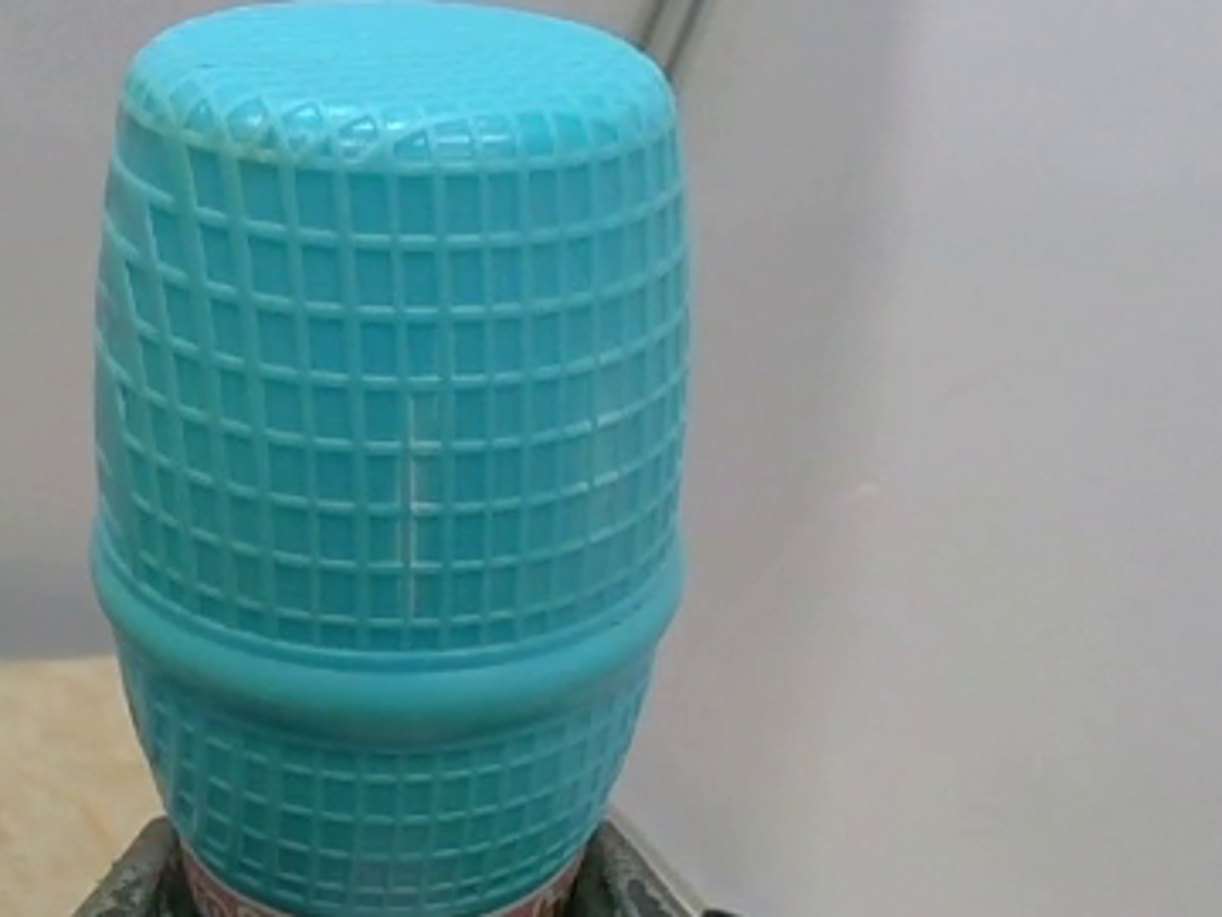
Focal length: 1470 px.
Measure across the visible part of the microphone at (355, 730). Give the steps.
Real span ≈ 3.7 cm
Opposite edges: (138, 727), (630, 734)
Apparent span = √((630 − 138)² + (734 − 727)²) = 492 px
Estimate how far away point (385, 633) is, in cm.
9.5
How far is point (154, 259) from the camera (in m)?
0.088
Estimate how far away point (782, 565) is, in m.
0.856
